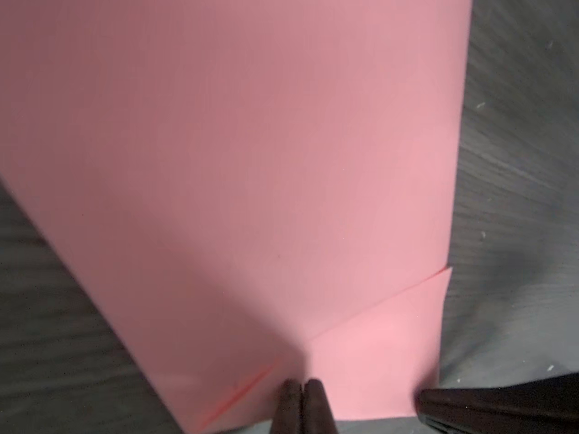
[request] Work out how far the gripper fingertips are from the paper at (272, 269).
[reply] roughly 4.4 centimeters
